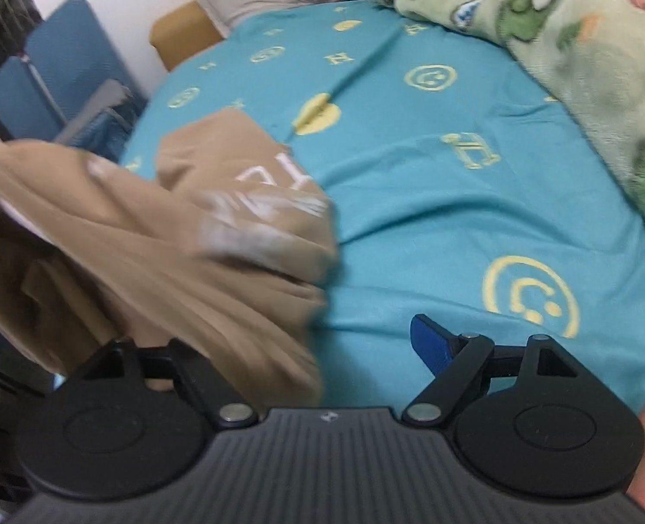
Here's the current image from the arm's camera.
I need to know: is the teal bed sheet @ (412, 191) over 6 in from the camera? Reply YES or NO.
YES.
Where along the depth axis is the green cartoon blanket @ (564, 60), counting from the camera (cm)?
~23.1 cm.
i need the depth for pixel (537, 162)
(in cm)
~25.3 cm.
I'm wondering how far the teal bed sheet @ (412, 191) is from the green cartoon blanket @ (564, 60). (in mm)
~258 mm.
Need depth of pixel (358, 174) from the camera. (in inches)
~11.1 in.
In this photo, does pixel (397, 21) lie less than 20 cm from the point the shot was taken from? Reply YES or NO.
NO.
